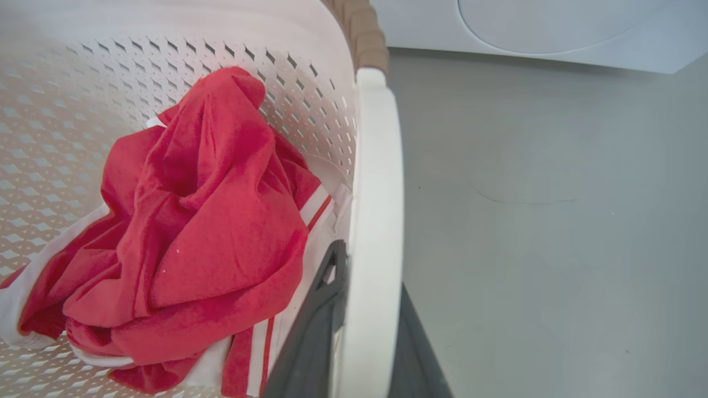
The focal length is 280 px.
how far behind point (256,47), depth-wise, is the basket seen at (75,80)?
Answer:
3.5 cm.
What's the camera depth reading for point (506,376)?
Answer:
17.3 cm.
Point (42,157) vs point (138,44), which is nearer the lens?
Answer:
Point (138,44).
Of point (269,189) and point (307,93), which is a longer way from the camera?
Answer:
Point (307,93).
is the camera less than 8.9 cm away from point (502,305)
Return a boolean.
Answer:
False
